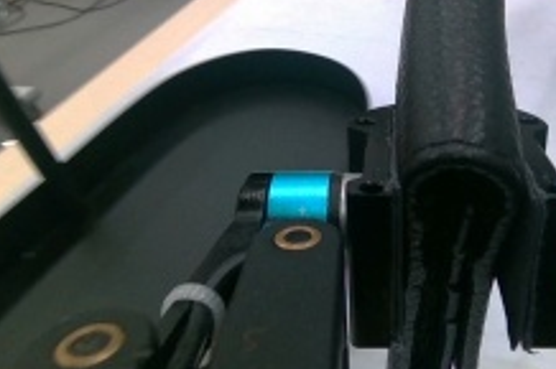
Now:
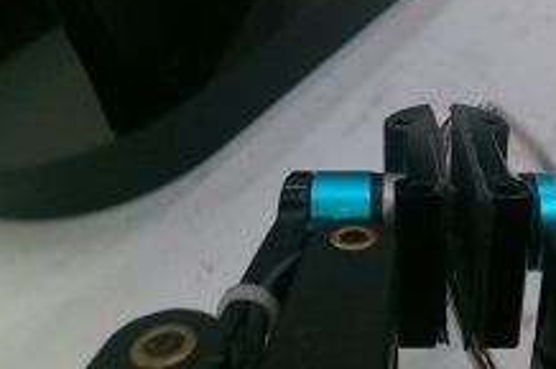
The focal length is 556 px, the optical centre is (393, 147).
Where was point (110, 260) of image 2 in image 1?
out of view
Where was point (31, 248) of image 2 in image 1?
out of view
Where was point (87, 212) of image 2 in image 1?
out of view
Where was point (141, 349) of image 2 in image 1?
on the gripper
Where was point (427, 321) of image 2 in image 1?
on the gripper
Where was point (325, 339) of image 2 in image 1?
on the gripper
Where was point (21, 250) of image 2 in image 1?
out of view
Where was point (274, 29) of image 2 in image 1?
hidden
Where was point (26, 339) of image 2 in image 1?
out of view
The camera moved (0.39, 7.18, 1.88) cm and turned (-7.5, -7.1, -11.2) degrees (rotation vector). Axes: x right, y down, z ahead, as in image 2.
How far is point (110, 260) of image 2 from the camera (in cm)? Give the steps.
In image 1: out of view, so can't triangulate
Depth by eye ≈ 18.6 cm
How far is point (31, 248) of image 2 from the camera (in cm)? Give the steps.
In image 1: out of view, so can't triangulate
Depth by eye ≈ 19.1 cm
